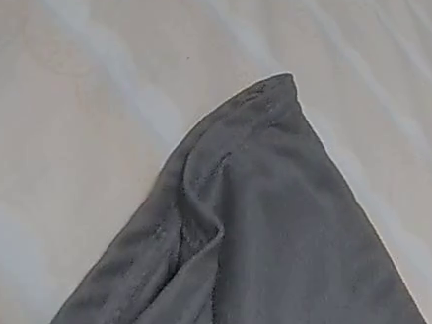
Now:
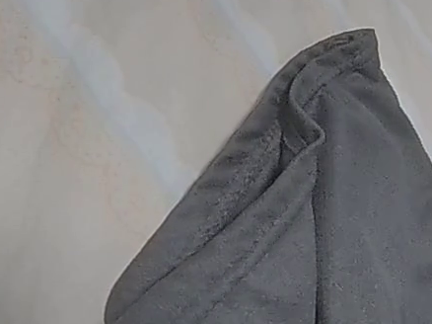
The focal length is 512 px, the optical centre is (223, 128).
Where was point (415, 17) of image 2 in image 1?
[362, 57]
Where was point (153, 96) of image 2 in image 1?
[18, 200]
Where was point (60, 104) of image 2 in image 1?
out of view
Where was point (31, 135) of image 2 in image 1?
out of view
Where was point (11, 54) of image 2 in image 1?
out of view
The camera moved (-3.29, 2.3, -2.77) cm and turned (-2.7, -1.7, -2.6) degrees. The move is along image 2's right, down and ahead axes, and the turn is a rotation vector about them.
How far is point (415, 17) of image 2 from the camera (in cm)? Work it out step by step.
Match in image 1: (362, 57)
Lens distortion: too large to triangulate
Estimated depth ≈ 33.4 cm
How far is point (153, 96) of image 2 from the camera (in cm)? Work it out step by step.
Match in image 1: (18, 200)
Lens distortion: too large to triangulate
Estimated depth ≈ 17.6 cm
